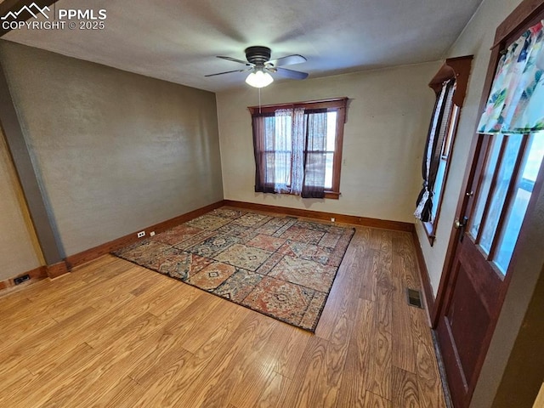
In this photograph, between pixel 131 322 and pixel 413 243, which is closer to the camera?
pixel 131 322

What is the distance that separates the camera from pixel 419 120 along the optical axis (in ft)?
9.96

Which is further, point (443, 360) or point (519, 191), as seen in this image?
point (443, 360)

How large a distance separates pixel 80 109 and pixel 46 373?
260 cm

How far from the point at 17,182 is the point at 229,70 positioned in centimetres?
268

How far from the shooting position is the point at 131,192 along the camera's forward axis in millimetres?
3148

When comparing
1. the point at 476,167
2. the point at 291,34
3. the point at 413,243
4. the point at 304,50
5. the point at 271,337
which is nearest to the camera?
the point at 476,167

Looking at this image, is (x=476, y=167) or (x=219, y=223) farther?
(x=219, y=223)

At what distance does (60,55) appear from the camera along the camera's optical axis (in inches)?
91.4

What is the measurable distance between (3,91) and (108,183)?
120cm

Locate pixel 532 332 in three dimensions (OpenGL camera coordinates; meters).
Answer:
(0.81, -0.40, -0.67)

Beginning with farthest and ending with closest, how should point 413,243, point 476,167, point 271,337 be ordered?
1. point 413,243
2. point 271,337
3. point 476,167

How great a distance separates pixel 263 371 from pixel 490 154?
1.90m

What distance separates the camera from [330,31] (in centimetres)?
194

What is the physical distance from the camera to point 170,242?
3.23 m

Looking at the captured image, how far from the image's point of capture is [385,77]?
3096mm

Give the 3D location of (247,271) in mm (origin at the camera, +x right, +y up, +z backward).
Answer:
(-281, -784, -2504)

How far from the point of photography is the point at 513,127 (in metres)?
0.85

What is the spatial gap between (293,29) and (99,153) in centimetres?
269

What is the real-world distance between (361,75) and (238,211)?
10.7ft

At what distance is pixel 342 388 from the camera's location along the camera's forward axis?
4.34 feet

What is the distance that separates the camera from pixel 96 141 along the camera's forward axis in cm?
270

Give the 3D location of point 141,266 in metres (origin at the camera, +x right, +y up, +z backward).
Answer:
(-1.59, -0.76, -2.63)
